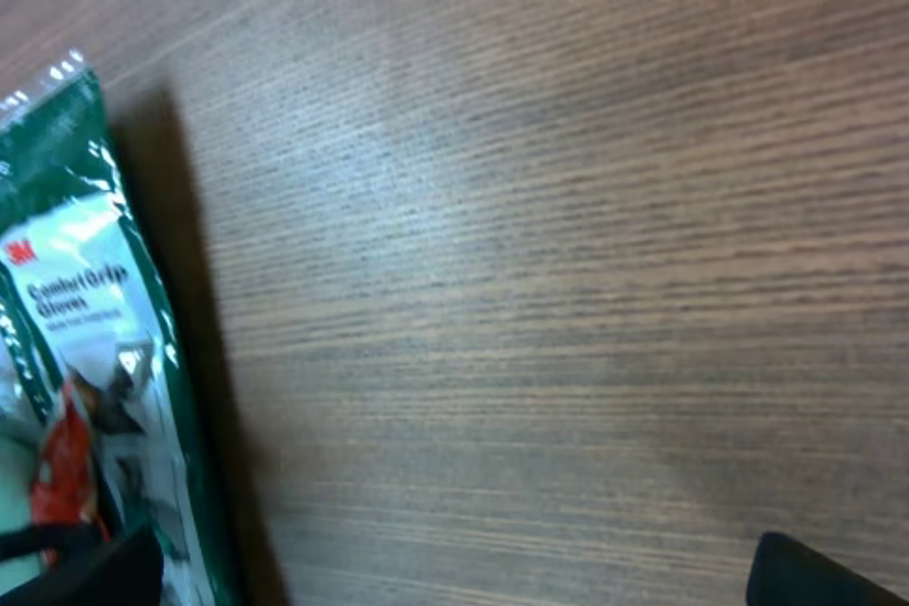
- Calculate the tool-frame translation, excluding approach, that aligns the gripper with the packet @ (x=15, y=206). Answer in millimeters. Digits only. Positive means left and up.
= [+160, +24]
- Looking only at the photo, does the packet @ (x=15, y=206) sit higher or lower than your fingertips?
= higher
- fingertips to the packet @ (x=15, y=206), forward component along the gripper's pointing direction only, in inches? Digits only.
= 5.8
